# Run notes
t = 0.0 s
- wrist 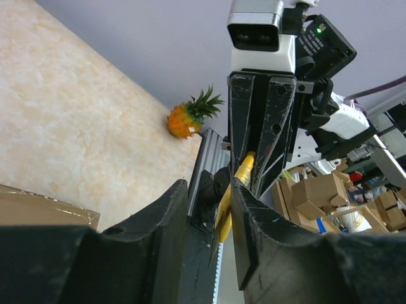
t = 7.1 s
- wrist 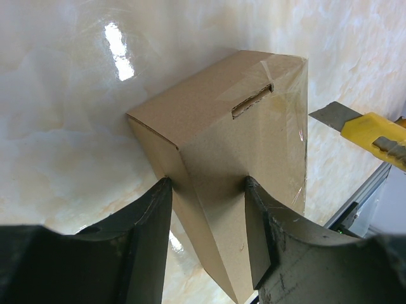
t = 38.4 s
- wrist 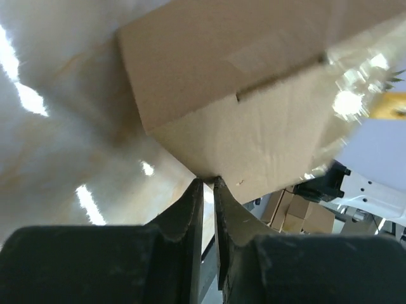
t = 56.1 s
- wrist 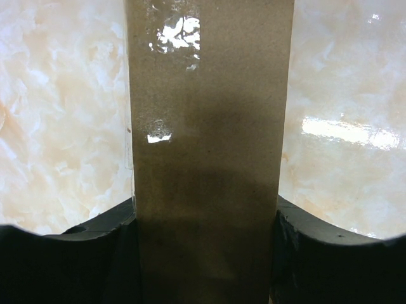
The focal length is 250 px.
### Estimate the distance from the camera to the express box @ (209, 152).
It's about 3.2 inches away.

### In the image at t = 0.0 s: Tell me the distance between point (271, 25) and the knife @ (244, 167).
Straight line: 4.5 inches.

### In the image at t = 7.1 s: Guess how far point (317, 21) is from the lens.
8.4 inches or so.

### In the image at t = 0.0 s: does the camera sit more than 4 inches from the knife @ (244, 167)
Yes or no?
Yes.

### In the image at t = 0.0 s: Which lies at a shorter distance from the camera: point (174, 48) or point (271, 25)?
The closer one is point (271, 25).

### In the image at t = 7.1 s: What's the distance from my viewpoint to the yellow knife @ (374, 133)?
It's 5.4 inches away.

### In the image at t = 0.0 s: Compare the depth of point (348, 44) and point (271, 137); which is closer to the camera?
Point (271, 137).

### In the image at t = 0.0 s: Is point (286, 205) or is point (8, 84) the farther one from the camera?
Farther: point (286, 205)

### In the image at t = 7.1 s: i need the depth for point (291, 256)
The camera is 2.4 inches from point (291, 256).

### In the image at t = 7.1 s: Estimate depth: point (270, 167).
About 6.0 inches from the camera.

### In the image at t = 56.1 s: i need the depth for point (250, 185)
It's about 3.3 inches away.

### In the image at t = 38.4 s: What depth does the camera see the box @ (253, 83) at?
Estimated at 2.9 inches.

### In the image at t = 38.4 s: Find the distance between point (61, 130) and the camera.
Estimated at 3.5 inches.

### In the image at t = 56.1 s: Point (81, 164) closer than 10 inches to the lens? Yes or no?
Yes.

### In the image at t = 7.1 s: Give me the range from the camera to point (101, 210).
I'd estimate 5.8 inches.

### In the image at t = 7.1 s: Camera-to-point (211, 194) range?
5.0 inches or so.

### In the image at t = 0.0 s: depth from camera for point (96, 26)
Depth: 29.2 inches.

